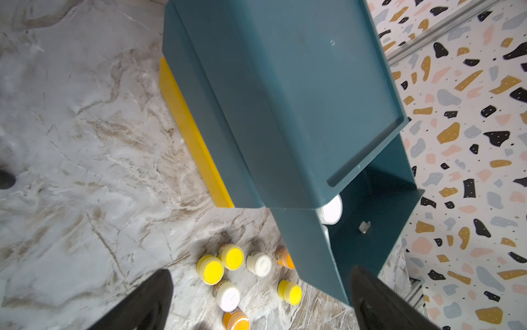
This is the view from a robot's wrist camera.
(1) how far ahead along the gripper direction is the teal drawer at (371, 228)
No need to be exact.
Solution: 98 millimeters
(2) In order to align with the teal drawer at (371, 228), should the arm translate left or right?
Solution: right
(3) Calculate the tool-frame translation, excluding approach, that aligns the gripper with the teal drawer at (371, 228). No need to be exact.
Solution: right: 126 millimeters, then down: 61 millimeters
